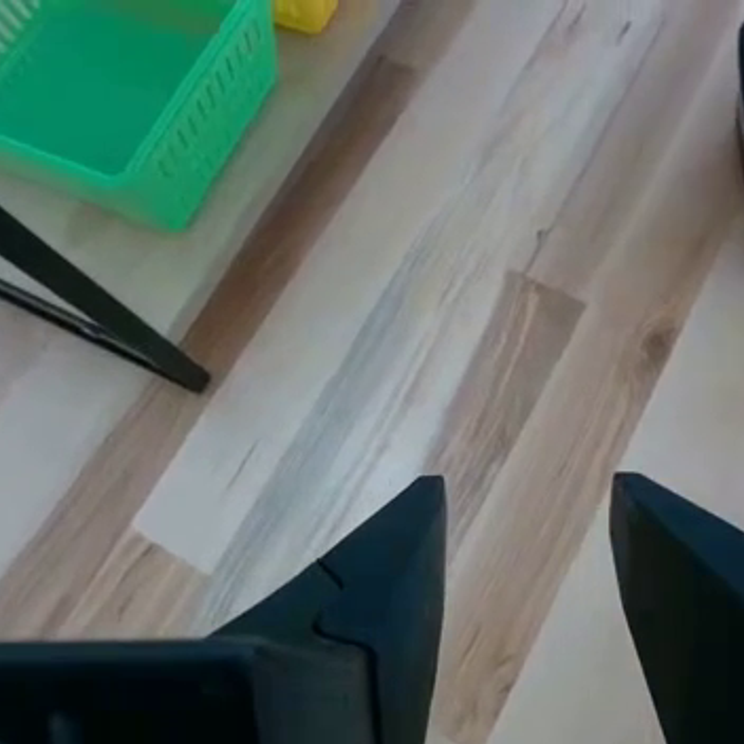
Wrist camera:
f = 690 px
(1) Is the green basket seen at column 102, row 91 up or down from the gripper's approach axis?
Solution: It's up.
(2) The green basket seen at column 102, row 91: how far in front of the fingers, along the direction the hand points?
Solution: 25.8 centimetres or so.
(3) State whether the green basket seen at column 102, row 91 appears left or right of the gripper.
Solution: Left, judging by the image.
